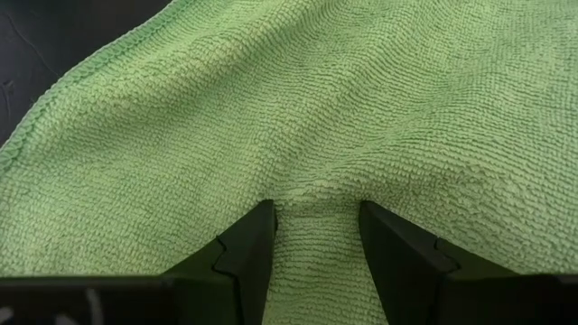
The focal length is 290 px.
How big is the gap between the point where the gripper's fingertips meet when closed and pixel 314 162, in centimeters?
2.0

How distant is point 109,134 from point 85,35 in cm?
4.4

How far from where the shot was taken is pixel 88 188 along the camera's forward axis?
0.356ft

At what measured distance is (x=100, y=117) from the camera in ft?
0.35

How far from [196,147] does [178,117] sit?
0.01 meters

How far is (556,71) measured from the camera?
0.11m

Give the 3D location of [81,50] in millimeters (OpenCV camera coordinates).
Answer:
(-84, -46, 116)

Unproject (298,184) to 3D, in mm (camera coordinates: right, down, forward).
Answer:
(3, 7, 107)

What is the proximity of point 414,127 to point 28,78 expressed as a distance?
0.479 ft

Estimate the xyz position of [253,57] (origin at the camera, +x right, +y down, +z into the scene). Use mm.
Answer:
(-15, -42, 113)

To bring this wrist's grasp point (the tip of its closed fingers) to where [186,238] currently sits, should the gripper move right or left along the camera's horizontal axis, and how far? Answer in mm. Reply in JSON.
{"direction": "left", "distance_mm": 48}

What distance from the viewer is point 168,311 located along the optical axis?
0.04m

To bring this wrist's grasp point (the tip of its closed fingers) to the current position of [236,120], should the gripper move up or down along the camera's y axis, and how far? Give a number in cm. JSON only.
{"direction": "up", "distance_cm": 3.7}

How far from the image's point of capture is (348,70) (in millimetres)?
115

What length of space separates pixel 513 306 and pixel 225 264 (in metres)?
0.05

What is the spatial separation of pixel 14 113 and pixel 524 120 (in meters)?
0.18

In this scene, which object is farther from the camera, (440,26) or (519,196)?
(440,26)

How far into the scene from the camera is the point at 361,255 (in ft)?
0.34

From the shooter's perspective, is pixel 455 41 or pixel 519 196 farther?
pixel 455 41

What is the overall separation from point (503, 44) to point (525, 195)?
2.53 inches

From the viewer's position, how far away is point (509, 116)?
104 mm

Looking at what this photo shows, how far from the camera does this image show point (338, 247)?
0.339ft

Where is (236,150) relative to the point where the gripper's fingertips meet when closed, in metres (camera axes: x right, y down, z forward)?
(-0.031, -0.025, 0.002)

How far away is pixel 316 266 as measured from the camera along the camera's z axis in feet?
0.33
